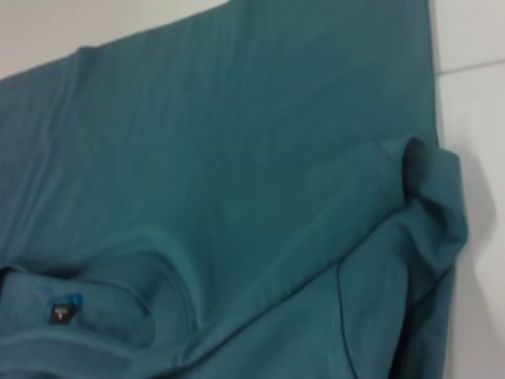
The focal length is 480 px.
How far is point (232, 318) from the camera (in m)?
0.28
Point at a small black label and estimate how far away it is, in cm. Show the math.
Position in the image: (61, 313)
Edges: (62, 304), (62, 324)
Apparent span = 324 − 304 = 20 px
Physical span ≈ 1.4 cm
Distance = focal length × physical span ÷ apparent span = 480 × 1.4 ÷ 20 = 33.6 cm
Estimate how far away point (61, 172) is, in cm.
43.1
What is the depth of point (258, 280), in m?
0.29
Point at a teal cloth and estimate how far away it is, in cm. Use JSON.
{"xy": [229, 181], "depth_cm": 34.7}
